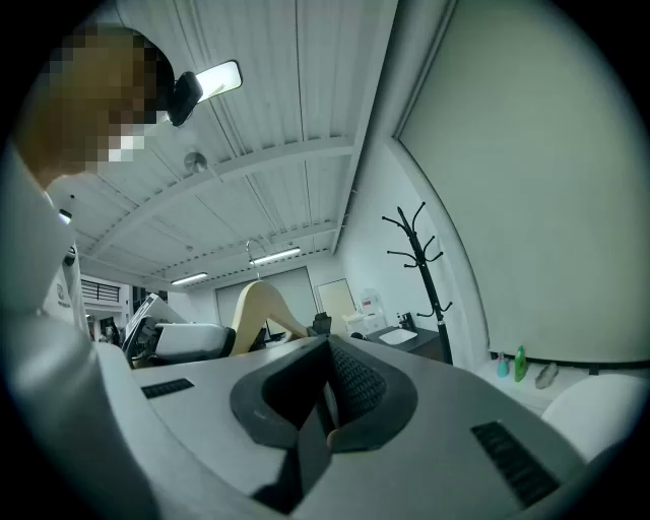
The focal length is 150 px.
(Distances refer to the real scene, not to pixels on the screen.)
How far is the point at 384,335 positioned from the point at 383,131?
2.152 m

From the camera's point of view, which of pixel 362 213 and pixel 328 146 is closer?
pixel 328 146

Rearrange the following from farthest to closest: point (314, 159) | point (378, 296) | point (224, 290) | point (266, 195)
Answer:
point (224, 290) → point (378, 296) → point (266, 195) → point (314, 159)

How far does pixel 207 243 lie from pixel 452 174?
12.120ft

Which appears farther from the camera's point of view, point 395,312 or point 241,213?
point 241,213

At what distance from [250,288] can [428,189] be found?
1386 millimetres

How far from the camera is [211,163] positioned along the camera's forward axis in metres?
1.243

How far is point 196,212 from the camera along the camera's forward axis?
1777 mm

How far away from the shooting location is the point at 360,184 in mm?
1960

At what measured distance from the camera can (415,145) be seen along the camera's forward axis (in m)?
1.030

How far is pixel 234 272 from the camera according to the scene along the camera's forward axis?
4.246m

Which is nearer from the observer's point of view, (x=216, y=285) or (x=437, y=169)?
(x=437, y=169)

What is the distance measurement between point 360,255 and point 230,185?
2.277 meters

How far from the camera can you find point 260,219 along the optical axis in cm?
250.8

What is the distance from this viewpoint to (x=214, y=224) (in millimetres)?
2192

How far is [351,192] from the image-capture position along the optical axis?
91.23 inches

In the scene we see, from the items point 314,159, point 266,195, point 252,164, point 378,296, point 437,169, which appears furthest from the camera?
point 378,296

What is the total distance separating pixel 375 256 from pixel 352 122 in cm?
163.7

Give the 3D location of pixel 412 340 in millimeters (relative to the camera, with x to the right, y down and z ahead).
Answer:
(743, 706, 1133)

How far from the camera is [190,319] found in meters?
3.849

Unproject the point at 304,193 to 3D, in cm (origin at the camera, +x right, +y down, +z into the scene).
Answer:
(-33.9, -99.0, 219.7)

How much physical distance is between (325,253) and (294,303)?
169.0cm

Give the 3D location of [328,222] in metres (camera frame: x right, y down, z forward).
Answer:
(0.040, -0.771, 3.218)
